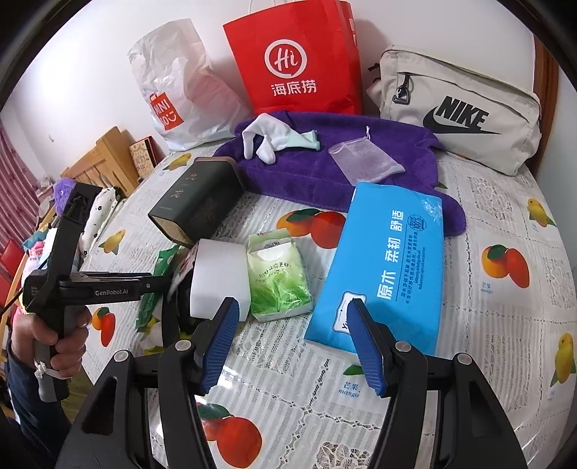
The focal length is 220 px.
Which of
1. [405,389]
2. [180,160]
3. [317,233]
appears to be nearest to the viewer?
[405,389]

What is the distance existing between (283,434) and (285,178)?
0.274m

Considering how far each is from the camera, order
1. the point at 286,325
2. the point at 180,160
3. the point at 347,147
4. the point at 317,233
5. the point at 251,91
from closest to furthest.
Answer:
the point at 286,325 → the point at 317,233 → the point at 347,147 → the point at 251,91 → the point at 180,160

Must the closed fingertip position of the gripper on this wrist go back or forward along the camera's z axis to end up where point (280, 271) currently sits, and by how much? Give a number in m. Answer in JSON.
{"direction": "forward", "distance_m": 0.074}

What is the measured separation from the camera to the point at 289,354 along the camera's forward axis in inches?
6.95

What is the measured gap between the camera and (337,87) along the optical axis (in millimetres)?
323

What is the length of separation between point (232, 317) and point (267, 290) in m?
0.090

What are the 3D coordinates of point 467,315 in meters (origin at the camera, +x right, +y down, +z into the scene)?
(0.165, 0.066, 0.155)

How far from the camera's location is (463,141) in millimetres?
261

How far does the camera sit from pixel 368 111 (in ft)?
1.378

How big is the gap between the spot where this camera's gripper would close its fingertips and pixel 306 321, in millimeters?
73

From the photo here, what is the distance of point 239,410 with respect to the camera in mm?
151

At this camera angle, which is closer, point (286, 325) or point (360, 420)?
point (360, 420)

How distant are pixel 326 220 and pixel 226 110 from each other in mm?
362

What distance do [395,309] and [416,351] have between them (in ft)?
0.195

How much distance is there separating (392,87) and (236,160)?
32.0cm

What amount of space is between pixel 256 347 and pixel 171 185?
1.250 ft

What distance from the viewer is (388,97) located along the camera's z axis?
0.310 metres

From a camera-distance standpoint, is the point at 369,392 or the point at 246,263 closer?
the point at 369,392

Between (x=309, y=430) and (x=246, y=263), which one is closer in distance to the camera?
(x=309, y=430)

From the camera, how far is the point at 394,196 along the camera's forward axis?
0.180 m

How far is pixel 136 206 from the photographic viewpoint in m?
0.394

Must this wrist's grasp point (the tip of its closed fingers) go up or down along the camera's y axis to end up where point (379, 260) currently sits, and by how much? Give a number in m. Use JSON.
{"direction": "up", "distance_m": 0.026}

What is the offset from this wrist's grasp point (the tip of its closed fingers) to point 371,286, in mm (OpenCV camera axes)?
(51, -9, 10)

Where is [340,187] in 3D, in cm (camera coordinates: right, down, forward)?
(5.3, -6.5, 23.7)

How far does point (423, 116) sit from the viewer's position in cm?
27.8

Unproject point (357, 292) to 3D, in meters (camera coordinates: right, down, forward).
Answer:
(0.042, 0.031, 0.140)
